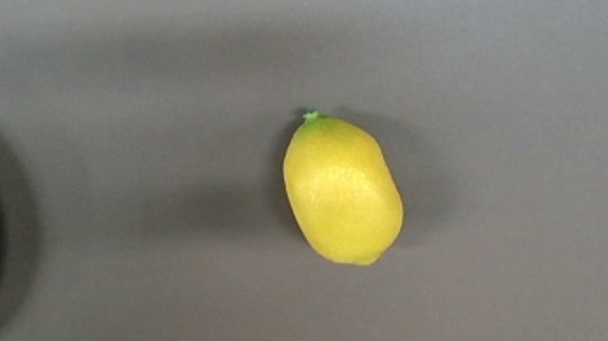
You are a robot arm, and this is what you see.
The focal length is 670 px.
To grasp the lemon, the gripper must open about 0.056 metres.
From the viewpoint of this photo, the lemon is 0.359 metres away.
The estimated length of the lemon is 0.092 metres.
